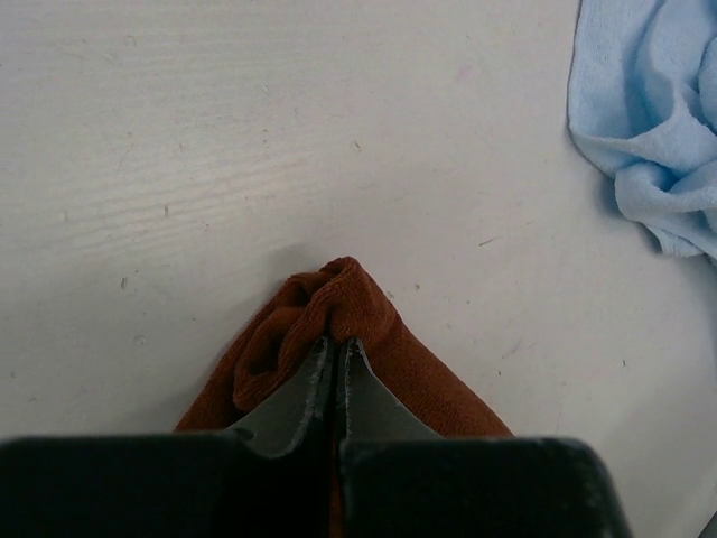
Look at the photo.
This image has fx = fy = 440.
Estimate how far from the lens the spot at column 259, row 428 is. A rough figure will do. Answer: I'd estimate 8 centimetres.
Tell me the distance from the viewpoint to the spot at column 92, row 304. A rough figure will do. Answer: Its depth is about 13 centimetres.
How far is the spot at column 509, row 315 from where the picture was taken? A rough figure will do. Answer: 23 centimetres or so.
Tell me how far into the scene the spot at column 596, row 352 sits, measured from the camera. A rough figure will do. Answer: Close to 26 centimetres.
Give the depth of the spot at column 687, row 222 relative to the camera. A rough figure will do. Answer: Maybe 28 centimetres.
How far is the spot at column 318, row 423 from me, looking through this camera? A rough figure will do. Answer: 8 centimetres or so.
